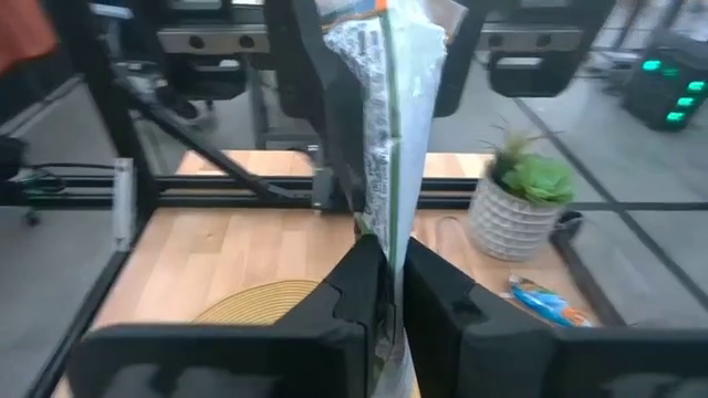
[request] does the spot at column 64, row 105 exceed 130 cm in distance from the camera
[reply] Yes
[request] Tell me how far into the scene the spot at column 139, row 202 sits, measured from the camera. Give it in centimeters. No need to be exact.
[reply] 63 cm
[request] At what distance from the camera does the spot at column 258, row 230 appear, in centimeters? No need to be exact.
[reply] 63 cm
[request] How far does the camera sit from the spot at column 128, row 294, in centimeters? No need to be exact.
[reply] 52 cm
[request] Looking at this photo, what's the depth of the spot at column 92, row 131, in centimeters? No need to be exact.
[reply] 246 cm
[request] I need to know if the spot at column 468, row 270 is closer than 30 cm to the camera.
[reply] No
